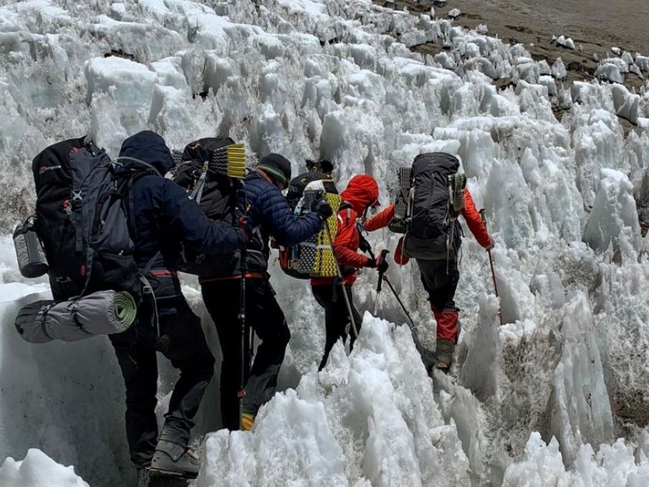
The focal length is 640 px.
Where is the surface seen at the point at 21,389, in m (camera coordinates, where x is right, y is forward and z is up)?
(-1.71, 3.62, -0.82)

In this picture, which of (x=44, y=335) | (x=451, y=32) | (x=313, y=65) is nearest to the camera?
(x=44, y=335)

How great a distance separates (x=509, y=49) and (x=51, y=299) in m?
23.5

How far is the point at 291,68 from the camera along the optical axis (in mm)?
13998

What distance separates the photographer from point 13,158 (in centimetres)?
823

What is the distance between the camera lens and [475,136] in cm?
1076

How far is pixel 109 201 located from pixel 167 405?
64.6 inches

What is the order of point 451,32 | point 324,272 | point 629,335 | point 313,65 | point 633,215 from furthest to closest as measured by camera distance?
point 451,32
point 313,65
point 633,215
point 629,335
point 324,272

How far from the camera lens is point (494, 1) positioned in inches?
1413

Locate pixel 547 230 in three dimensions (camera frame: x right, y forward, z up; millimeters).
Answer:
(3399, 9781, 191)

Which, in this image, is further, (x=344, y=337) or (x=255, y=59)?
(x=255, y=59)

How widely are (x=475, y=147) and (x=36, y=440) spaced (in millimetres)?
8667

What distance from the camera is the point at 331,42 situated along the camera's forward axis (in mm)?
20875

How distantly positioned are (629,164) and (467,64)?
28.9 ft

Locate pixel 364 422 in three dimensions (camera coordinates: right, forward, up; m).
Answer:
(0.22, 3.55, -0.99)

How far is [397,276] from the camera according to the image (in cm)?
698

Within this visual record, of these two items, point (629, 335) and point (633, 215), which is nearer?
point (629, 335)

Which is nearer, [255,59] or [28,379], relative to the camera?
[28,379]

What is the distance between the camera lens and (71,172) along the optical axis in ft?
11.5

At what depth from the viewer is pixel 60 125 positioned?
9.96m

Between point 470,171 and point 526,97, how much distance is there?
603 cm

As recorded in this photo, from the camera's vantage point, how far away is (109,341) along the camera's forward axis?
4.10 metres

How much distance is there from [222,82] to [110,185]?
947 cm
